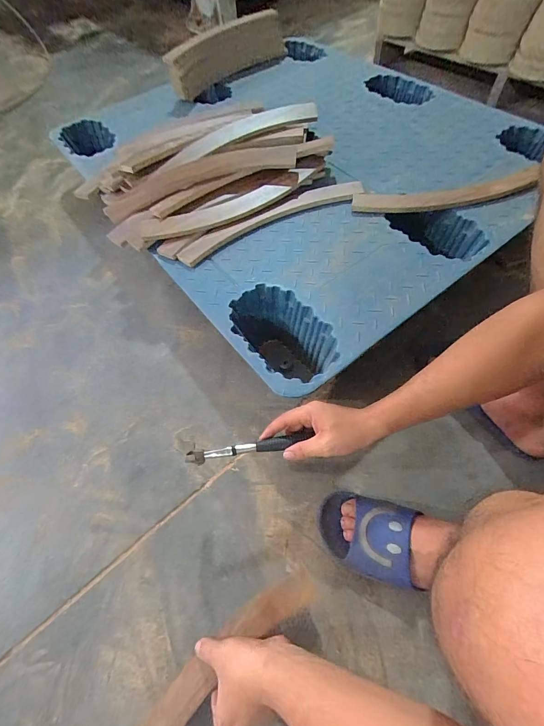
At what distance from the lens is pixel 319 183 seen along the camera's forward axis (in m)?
0.800

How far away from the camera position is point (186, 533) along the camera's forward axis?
58.6 centimetres

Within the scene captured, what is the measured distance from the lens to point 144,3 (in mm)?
1711

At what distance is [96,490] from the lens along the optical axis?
634 millimetres

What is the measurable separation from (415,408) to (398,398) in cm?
2.6

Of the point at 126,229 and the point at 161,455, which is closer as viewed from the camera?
the point at 161,455

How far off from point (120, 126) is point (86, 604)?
3.935 feet

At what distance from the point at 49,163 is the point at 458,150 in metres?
1.277

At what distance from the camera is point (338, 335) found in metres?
0.589

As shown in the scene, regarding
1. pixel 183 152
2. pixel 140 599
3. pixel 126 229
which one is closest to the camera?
pixel 140 599

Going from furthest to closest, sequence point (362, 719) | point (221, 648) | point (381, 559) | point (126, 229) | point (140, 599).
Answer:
1. point (126, 229)
2. point (140, 599)
3. point (381, 559)
4. point (221, 648)
5. point (362, 719)

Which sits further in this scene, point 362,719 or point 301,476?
point 301,476

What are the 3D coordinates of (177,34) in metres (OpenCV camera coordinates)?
(-0.467, -1.645, 1.736)

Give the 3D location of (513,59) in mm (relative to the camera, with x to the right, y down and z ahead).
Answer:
(758, -950, 1036)

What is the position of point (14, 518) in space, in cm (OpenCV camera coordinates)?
(-45.7, 27.6, 61.8)

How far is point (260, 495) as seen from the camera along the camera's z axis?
60.4cm

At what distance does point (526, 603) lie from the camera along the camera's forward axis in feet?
0.391

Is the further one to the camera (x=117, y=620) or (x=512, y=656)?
(x=117, y=620)

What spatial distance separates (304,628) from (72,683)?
0.349m

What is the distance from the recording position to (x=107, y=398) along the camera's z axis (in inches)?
28.90

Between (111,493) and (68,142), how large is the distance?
1.027m

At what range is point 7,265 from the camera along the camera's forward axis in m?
0.970

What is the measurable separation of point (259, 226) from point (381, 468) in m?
0.570
